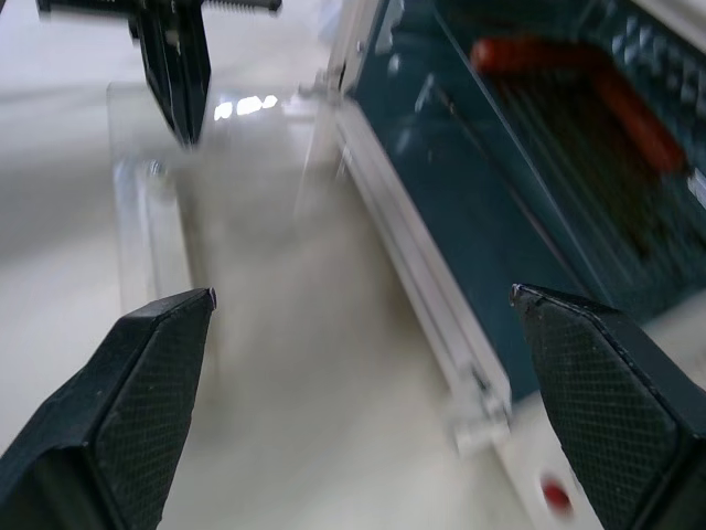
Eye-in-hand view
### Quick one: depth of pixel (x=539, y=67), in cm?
Approximately 26 cm.

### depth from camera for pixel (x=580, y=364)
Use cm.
Close to 7 cm.

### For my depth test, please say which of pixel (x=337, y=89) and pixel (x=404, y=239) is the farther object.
Farther: pixel (x=337, y=89)

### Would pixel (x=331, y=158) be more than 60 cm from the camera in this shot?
no

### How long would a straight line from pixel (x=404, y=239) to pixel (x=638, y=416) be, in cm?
Approximately 18 cm.

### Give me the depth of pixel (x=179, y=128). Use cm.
Pixel (x=179, y=128) sits about 21 cm away.

